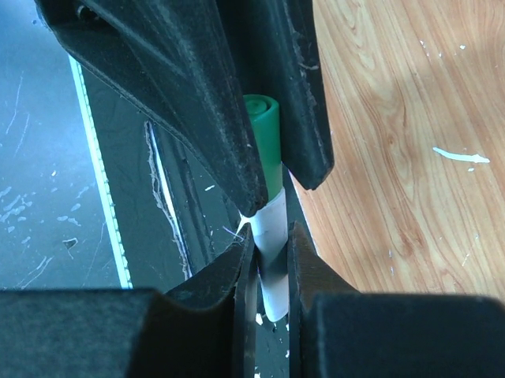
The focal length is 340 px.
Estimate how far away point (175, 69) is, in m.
0.074
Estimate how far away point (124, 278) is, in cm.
27.5
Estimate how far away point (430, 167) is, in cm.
22.0
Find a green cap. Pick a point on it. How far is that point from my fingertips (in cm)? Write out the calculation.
Where the fingertips would meet: at (275, 231), depth ~ 14.9 cm
Green cap: at (261, 104), depth ~ 8.5 cm
Ahead = object depth - fingertip depth = 8.5 - 14.9 = -6.4 cm
Right of the fingertips ~ -0.1 cm
Down from the fingertips ~ -4.0 cm
Distance = sqrt(ahead**2 + right**2 + down**2) = sqrt((-6.4)**2 + (-0.1)**2 + (-4.0)**2) = 7.5 cm
